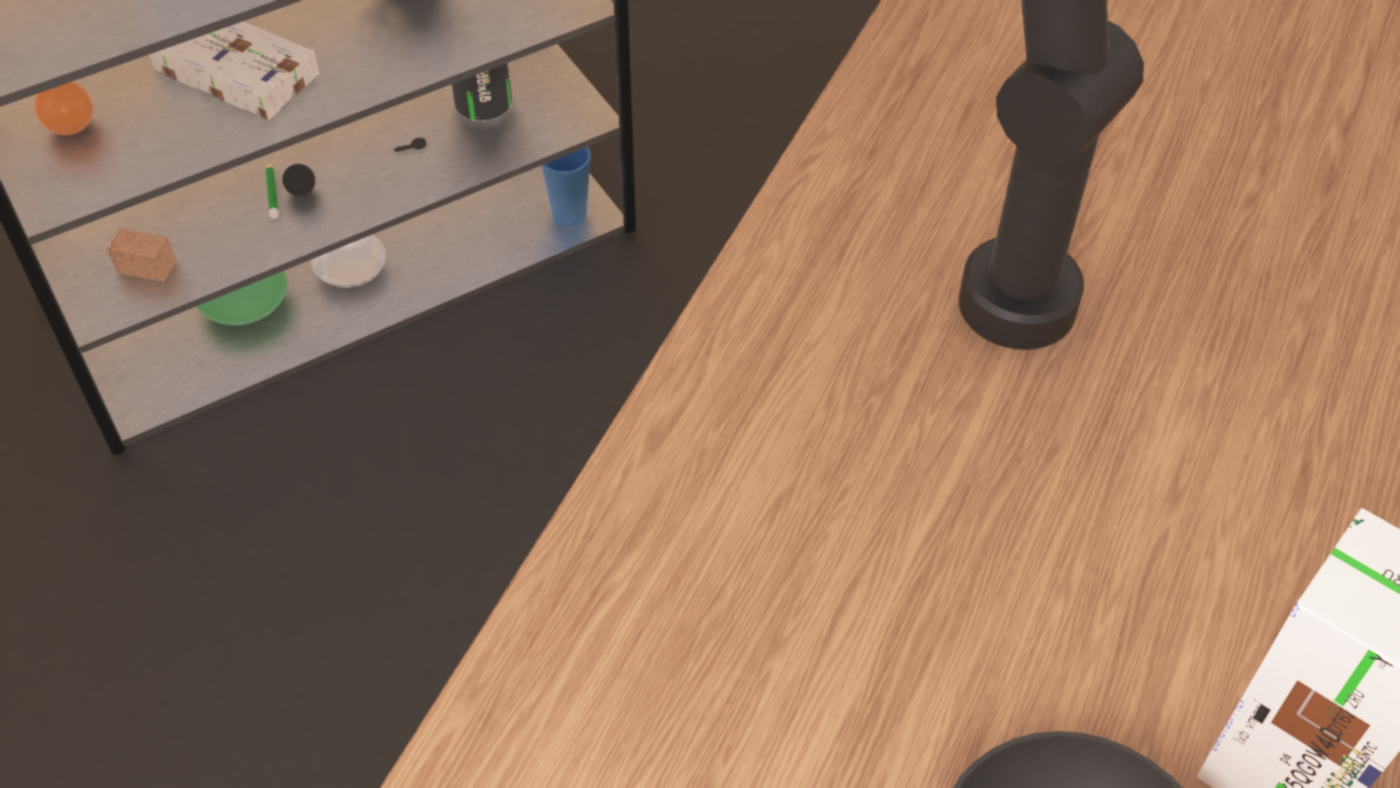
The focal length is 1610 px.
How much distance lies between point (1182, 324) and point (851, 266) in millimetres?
230

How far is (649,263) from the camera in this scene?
85.51 inches

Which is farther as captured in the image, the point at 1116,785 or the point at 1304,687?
the point at 1116,785

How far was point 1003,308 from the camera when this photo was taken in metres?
1.066

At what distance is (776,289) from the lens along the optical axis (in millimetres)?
1122

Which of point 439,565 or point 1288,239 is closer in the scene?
point 1288,239

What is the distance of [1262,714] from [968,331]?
0.360 m

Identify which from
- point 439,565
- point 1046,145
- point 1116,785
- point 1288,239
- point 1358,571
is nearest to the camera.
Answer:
point 1358,571

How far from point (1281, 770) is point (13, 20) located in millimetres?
1391

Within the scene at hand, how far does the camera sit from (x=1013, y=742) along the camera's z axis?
86.8 cm

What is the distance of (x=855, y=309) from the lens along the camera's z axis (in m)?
1.111

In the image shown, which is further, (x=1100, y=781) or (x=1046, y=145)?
(x=1046, y=145)

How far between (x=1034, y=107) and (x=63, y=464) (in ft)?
4.697

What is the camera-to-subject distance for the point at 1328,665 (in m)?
0.764

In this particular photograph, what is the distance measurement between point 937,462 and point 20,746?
1.176 metres

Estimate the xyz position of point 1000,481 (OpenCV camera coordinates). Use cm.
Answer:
(19.1, 5.5, 102.3)

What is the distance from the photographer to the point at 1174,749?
91.0cm

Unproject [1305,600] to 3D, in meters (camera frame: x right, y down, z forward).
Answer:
(0.282, 0.096, 0.752)

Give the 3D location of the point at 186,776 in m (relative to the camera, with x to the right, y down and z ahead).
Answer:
(-0.545, 0.406, 1.713)

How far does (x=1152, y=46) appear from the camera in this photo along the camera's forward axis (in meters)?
1.284

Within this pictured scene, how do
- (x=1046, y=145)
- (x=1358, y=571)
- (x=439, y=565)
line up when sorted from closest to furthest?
(x=1358, y=571) → (x=1046, y=145) → (x=439, y=565)

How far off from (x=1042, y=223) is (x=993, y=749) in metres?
0.338

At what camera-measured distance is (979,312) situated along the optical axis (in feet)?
3.536
